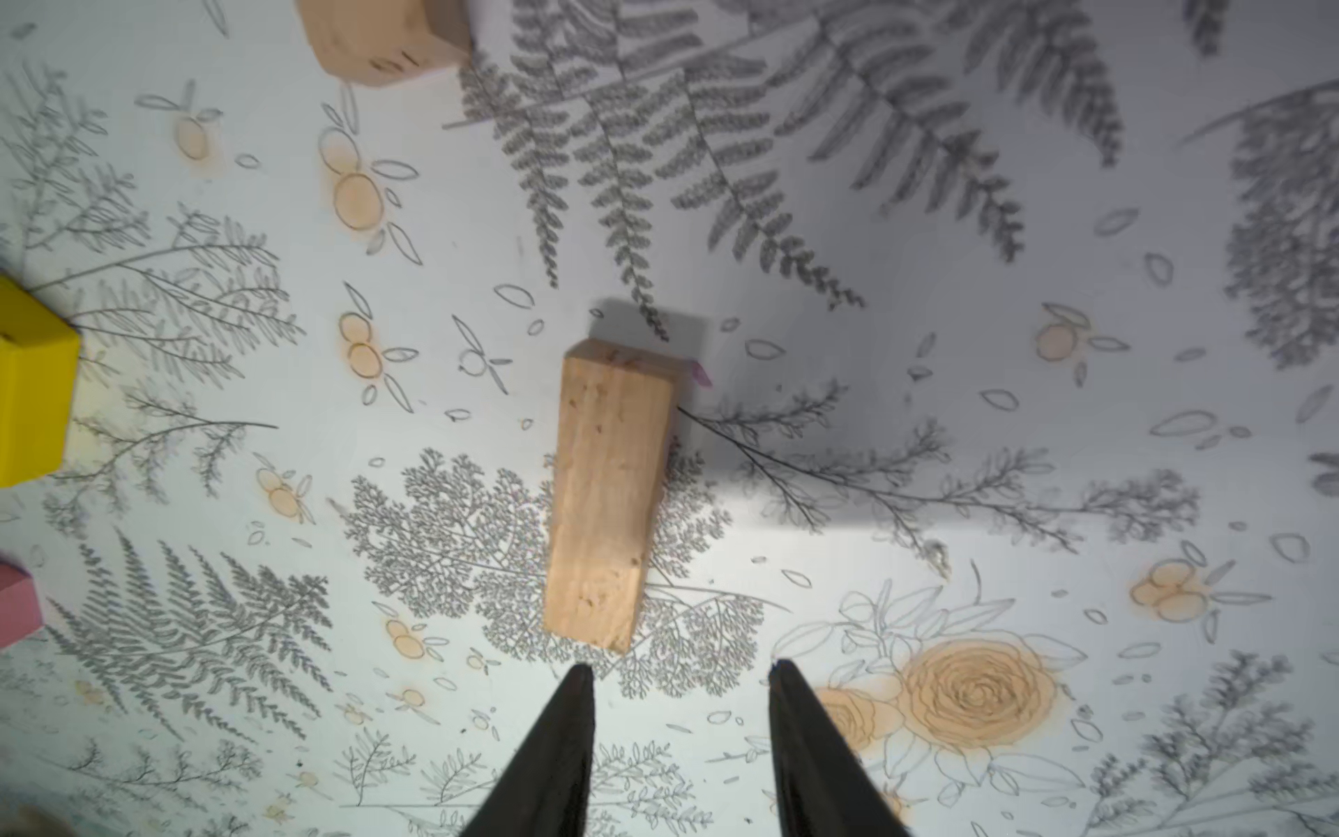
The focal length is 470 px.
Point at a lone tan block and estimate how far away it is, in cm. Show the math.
Location: (606, 499)
Opposite edges: (553, 484), (657, 507)
Apparent span = sqrt((657 - 553)^2 + (507 - 484)^2) = 107 px
Actual span ≈ 2.5 cm
Depth = focal length * actual span / apparent span = 470 * 2.5 / 107 = 11.0 cm
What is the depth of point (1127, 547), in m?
0.110
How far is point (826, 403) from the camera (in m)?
0.109
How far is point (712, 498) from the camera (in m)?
0.123
